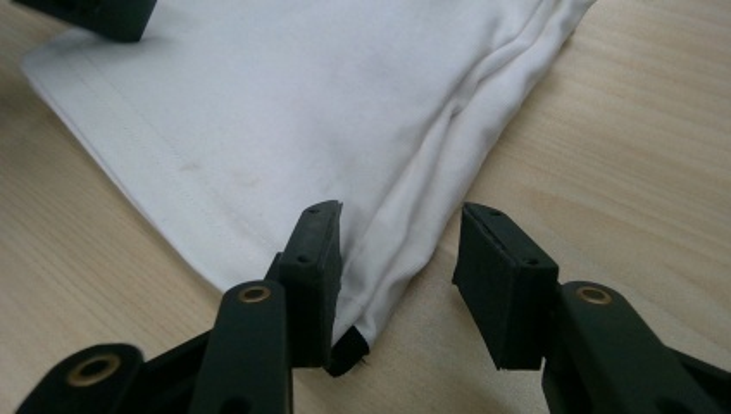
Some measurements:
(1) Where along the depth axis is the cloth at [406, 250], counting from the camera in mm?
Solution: About 103 mm
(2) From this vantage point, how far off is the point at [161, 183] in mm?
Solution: About 132 mm
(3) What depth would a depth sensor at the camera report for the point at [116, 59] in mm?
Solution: About 168 mm
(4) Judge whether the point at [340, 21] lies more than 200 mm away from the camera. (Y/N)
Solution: N
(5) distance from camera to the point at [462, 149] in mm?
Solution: About 116 mm
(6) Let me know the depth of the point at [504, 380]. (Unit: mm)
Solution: About 104 mm
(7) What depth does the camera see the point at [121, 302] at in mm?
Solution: About 124 mm
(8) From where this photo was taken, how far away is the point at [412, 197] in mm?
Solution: About 106 mm
